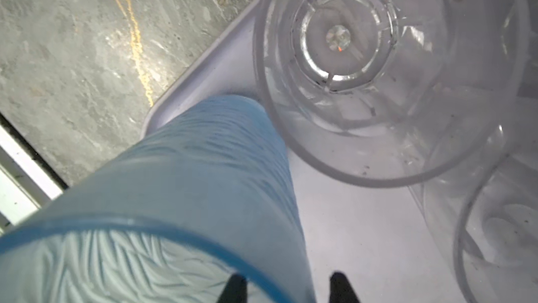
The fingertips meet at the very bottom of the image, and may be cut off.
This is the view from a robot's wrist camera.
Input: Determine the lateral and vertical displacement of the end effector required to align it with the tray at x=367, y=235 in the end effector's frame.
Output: It's 1.8 inches to the right and 3.1 inches down.
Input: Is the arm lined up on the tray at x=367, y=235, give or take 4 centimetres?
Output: no
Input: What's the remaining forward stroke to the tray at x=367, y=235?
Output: About 3.7 inches along the axis.
